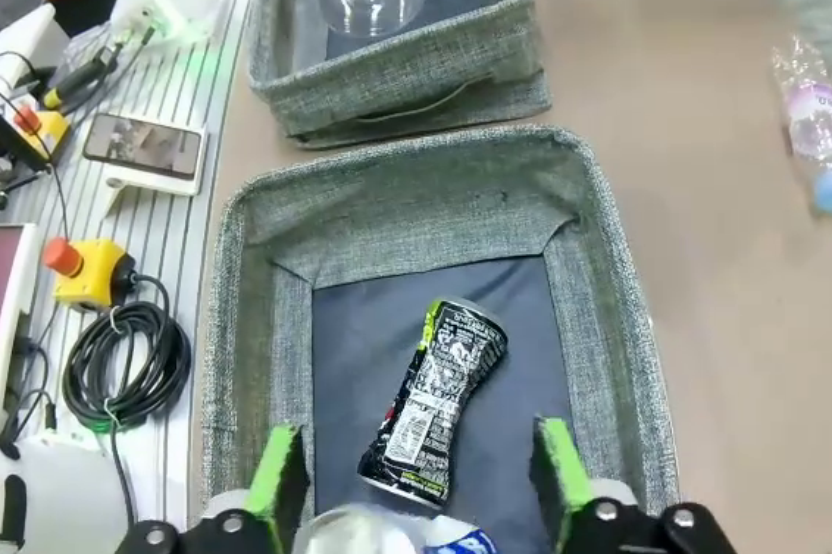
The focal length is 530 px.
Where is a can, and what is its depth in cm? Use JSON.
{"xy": [406, 463], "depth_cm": 27.4}
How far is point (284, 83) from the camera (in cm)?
34.9
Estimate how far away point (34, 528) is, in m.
0.340
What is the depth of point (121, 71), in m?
0.775
